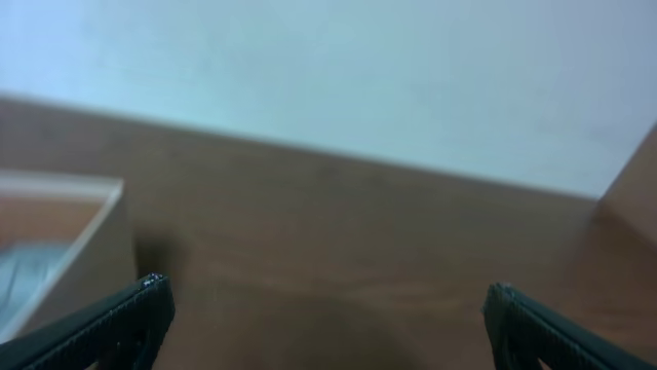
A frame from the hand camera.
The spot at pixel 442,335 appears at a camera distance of 304 mm.
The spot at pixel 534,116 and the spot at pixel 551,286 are 321 mm apart.
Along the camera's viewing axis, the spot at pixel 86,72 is 579 mm out.
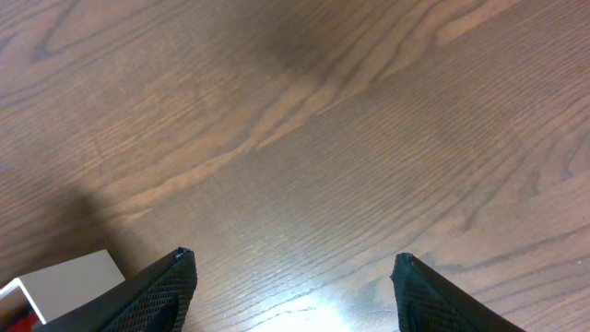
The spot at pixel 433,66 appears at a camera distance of 315 mm.
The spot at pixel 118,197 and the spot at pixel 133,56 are 169 mm apart.
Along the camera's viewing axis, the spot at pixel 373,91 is 321 mm out.
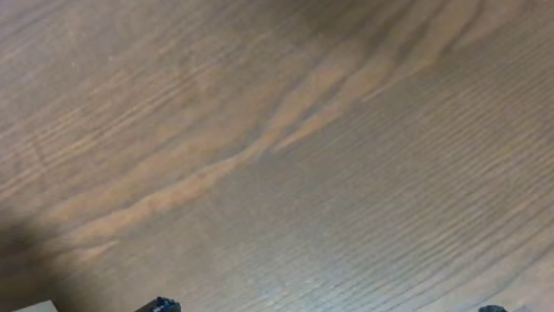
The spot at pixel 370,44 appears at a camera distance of 327 mm.
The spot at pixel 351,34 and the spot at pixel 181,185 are 173 mm apart.
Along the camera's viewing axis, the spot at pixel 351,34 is 331 mm out.
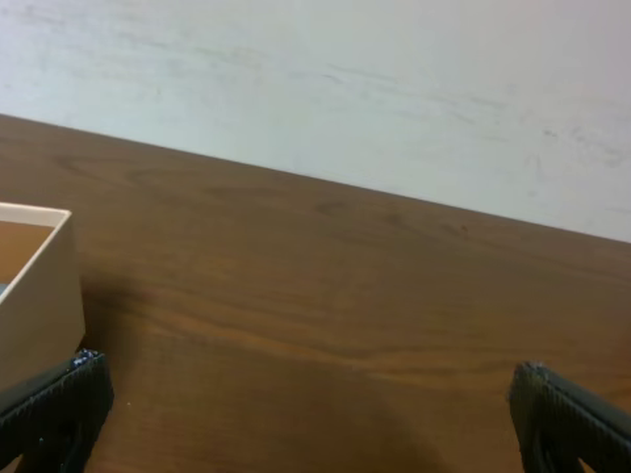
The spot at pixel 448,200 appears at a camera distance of 624 mm.
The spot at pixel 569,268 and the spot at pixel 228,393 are 454 mm apart.
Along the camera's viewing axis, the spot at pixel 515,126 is 565 mm out.
